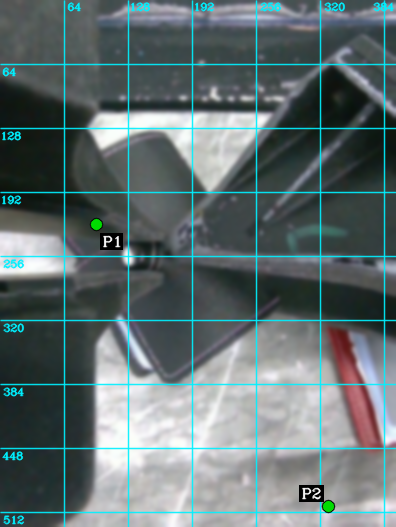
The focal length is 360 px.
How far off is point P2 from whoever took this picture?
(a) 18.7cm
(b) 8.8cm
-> (a)
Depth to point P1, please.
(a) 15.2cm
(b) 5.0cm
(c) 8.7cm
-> (c)
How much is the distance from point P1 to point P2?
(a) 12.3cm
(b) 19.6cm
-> (b)
